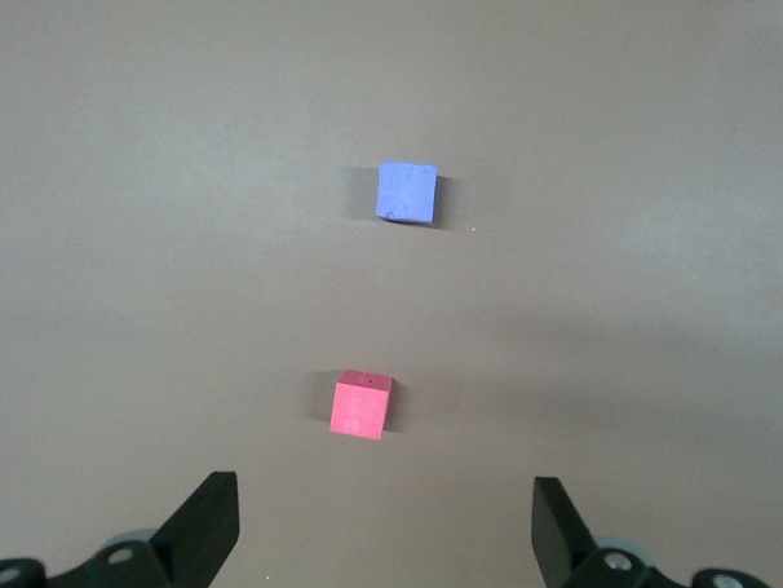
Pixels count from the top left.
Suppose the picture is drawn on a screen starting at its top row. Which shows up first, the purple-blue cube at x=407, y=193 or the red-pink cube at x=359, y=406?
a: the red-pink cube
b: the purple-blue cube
b: the purple-blue cube

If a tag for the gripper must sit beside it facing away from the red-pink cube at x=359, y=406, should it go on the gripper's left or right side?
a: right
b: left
a: right

